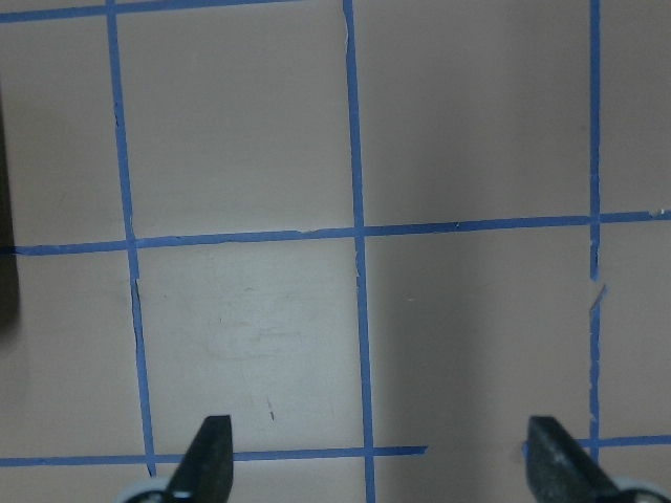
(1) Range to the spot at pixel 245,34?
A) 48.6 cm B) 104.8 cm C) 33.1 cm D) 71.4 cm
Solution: A
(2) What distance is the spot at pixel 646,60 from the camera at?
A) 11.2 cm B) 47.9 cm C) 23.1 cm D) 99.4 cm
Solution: B
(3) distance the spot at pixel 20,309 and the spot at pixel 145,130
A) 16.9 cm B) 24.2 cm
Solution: B
